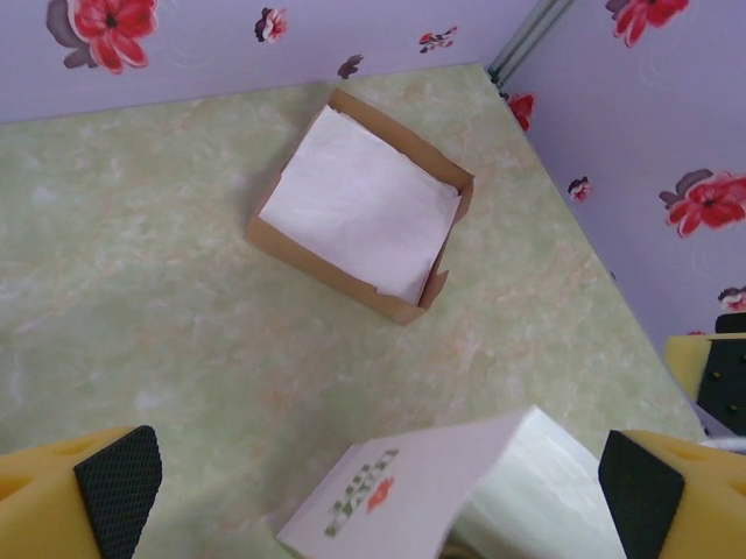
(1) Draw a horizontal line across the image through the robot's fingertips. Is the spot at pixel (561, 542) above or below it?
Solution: In the image, the spot at pixel (561, 542) is below the robot's fingertips.
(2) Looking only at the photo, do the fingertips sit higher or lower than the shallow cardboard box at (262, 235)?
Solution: In the photo, the fingertips appear lower than the shallow cardboard box at (262, 235).
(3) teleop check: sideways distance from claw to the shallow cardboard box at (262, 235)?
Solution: Best guess: 12.0 centimetres to the left.
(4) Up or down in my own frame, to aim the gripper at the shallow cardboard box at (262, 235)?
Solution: Move down.
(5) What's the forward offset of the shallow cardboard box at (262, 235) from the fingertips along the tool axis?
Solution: The shallow cardboard box at (262, 235): 35.7 centimetres.
